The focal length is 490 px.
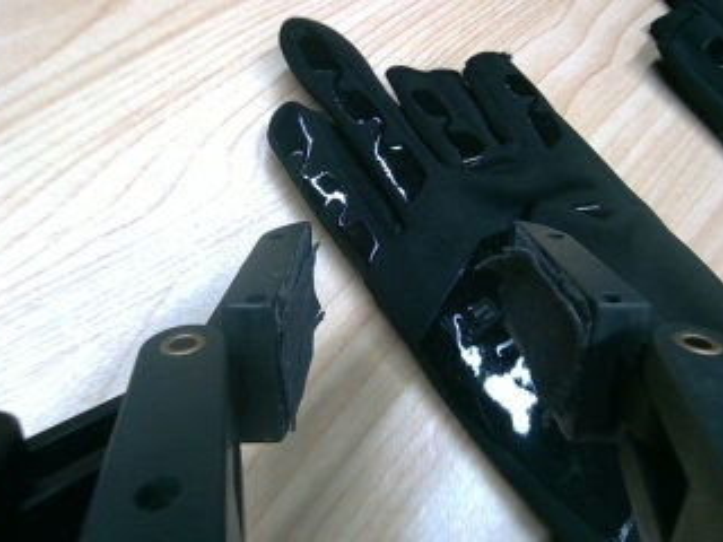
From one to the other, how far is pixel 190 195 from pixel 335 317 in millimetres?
54

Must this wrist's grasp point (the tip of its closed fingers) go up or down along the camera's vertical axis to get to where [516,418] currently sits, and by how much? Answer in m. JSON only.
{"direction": "down", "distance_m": 0.032}

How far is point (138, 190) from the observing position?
0.457ft

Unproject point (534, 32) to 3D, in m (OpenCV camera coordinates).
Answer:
(0.072, -0.099, 0.201)

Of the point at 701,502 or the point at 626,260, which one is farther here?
the point at 626,260

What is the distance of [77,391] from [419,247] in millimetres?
89

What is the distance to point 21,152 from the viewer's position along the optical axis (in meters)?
0.14

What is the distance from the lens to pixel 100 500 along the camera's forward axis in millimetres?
50

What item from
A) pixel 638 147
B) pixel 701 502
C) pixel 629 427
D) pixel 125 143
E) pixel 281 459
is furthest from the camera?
pixel 638 147

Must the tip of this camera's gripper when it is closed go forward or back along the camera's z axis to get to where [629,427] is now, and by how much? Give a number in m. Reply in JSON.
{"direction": "back", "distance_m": 0.036}

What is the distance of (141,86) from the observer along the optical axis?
0.15 metres

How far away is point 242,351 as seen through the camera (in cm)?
7.8

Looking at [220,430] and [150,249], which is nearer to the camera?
[220,430]

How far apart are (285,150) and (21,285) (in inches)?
3.02

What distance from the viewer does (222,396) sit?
6.4 centimetres

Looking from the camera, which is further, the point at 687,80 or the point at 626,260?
the point at 687,80

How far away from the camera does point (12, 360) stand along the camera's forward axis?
116mm

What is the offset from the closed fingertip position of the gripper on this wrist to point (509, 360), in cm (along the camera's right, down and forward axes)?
(2.2, 2.0, 0.7)

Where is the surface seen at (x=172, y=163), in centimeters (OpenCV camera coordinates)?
(-5.5, -3.1, 14.5)

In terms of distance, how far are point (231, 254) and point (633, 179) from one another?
0.14 m

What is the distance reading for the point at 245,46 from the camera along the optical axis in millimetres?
169

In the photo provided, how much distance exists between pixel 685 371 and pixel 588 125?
0.481 ft

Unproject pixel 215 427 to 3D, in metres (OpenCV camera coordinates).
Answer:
(-0.017, 0.019, 0.059)

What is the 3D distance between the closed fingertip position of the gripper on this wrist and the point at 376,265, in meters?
0.03

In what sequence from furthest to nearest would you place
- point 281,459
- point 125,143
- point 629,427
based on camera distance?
point 125,143, point 281,459, point 629,427

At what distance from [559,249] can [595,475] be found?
0.05 m

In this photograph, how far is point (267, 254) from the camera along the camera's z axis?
0.314ft
